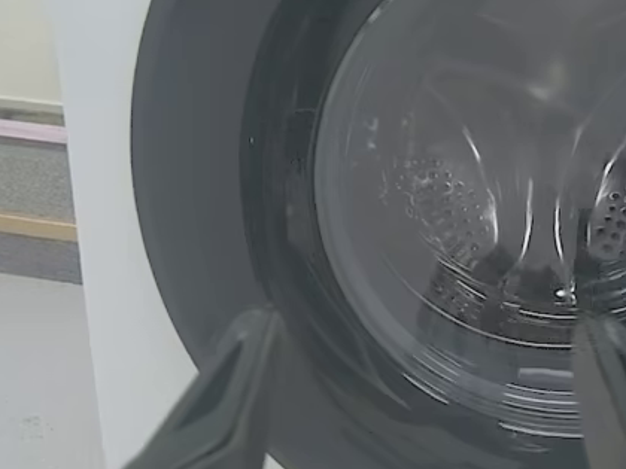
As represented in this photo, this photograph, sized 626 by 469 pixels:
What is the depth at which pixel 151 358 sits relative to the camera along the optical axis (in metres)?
0.51

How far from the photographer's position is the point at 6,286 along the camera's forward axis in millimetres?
1296

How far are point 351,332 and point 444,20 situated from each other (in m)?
0.20

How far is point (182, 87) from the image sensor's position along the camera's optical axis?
0.40 m

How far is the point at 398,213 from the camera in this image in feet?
1.50

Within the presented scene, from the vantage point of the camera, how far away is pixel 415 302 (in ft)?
1.56

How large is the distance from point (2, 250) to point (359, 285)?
1.01 meters

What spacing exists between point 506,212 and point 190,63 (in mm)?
199

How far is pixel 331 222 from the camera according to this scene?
45.5 centimetres

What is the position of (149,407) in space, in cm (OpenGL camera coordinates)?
(-10.9, -12.0, -52.9)

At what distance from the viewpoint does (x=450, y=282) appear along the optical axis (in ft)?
1.55

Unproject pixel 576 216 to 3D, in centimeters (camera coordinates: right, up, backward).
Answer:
(16.0, 1.1, -42.9)

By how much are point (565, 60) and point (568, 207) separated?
0.09m

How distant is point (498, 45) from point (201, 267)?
8.09 inches

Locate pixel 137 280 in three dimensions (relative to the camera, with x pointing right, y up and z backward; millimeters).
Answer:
(-106, -30, -486)

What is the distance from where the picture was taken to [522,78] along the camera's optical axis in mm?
397

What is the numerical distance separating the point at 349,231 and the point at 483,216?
8.4 cm

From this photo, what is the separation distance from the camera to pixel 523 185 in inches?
16.91
